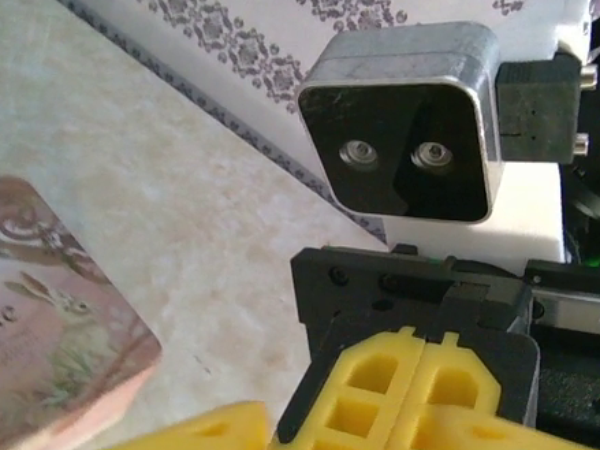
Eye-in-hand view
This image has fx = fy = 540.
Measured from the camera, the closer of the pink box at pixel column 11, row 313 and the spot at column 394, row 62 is the spot at column 394, row 62.
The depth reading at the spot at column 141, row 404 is 42.0 centimetres.
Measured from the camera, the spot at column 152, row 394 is 42.9 centimetres away.
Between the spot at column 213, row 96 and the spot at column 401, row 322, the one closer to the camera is the spot at column 401, row 322.
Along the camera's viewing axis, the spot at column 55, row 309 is 34.6 centimetres out.
